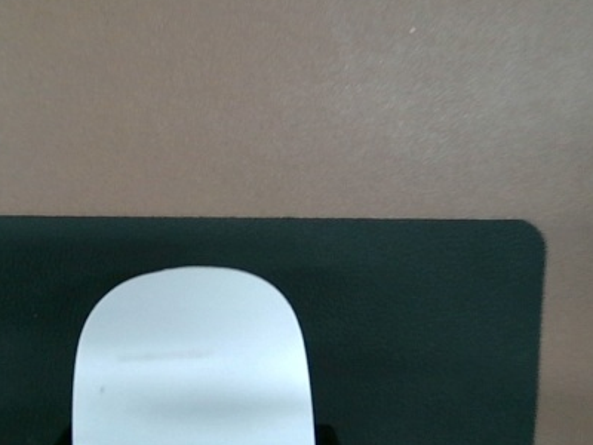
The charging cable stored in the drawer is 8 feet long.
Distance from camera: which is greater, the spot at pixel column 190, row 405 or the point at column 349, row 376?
the point at column 349, row 376
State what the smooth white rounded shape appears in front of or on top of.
The white rounded shape appears over a dark, flat mat-like piece.
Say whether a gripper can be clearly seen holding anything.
No, not clearly
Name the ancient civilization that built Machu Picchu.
Machu Picchu was built by the Inca civilization.
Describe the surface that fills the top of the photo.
It is a plain, smooth brownish-tan surface.
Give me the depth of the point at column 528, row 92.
about 19.9 centimeters
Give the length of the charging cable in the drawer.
8 feet
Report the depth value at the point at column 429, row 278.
about 20.1 centimeters
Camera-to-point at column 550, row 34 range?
about 19.8 centimeters
